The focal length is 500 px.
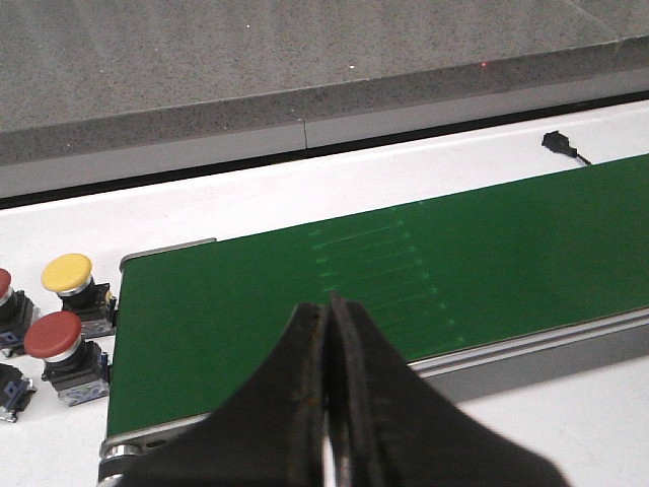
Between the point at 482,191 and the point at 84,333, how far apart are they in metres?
0.366

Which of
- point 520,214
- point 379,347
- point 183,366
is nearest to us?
point 379,347

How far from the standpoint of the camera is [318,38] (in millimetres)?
628

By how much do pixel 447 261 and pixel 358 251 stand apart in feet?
0.229

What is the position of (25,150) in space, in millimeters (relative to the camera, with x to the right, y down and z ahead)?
(-319, -75, 535)

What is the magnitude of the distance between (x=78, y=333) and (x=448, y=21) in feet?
1.796

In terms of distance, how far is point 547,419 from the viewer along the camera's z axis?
0.361 m

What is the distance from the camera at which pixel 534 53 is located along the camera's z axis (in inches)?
22.11

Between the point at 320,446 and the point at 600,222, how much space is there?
1.295ft

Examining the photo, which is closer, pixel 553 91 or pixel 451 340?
pixel 451 340

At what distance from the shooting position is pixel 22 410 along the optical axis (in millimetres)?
390

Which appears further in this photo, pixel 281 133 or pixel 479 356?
pixel 281 133

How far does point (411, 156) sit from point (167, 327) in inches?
13.98

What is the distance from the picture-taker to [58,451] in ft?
1.203

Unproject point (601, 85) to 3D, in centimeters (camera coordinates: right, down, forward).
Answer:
(34.7, -16.9, 62.9)

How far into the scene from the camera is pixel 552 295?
0.355 m

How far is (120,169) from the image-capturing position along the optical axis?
1.896 feet

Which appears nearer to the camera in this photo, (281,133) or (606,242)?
(606,242)

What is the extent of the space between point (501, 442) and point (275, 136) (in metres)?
0.541

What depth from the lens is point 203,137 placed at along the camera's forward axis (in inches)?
22.22

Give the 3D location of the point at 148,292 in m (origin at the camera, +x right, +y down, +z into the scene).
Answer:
(-0.135, 0.055, 0.381)

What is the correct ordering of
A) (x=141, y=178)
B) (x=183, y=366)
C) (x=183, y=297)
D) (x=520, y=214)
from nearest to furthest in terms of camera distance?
(x=183, y=366), (x=183, y=297), (x=520, y=214), (x=141, y=178)

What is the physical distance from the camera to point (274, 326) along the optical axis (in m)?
0.354
